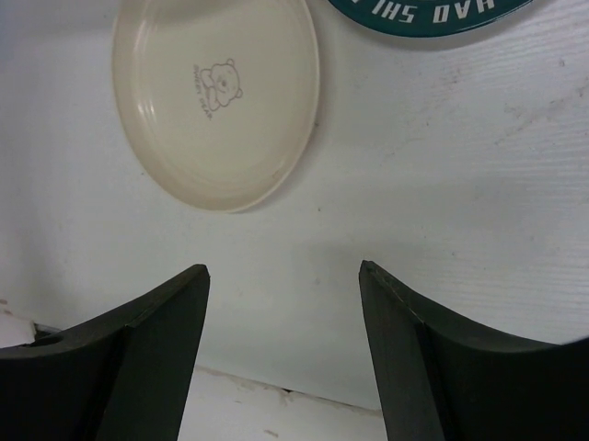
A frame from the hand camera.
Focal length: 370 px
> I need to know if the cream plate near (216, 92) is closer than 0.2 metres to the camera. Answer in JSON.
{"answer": false}
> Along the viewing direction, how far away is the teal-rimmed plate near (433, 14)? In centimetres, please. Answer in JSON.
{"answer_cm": 20.0}
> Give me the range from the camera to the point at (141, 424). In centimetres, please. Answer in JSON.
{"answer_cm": 8.5}
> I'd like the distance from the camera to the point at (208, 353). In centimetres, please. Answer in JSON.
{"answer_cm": 38.5}
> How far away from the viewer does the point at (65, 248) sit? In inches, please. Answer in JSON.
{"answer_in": 18.3}
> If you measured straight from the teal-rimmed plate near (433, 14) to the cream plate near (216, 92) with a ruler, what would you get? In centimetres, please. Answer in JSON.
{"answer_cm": 16.7}
